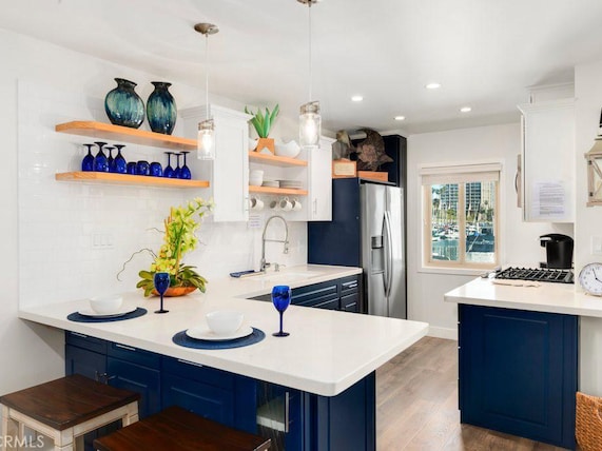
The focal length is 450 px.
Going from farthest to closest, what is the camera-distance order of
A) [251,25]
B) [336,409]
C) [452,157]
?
1. [452,157]
2. [251,25]
3. [336,409]

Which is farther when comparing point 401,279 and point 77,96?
point 401,279

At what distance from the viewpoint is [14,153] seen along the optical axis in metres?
2.52

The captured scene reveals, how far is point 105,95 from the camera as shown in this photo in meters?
2.93

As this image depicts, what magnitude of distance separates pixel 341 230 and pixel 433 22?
256 cm

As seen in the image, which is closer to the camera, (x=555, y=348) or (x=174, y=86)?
(x=555, y=348)

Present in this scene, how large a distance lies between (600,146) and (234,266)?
2850mm

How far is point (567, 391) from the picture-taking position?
265 cm

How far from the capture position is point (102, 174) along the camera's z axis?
2.61 metres

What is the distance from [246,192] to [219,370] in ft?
6.48

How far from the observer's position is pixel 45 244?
2650mm

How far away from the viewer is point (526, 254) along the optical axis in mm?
4782

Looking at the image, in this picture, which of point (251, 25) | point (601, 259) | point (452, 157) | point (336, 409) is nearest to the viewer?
point (336, 409)

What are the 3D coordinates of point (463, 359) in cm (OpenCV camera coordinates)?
(109, 90, 299)

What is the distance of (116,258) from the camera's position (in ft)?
9.86

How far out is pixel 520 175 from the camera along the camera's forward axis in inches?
151

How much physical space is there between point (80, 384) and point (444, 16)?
2523mm

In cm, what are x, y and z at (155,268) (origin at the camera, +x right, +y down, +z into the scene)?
(-91, 27, 280)

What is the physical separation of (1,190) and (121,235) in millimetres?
763

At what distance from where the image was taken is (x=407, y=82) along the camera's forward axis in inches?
137

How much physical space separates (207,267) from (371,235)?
178cm

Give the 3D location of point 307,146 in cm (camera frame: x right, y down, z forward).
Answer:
(3, -39, 225)

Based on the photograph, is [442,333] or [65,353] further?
[442,333]
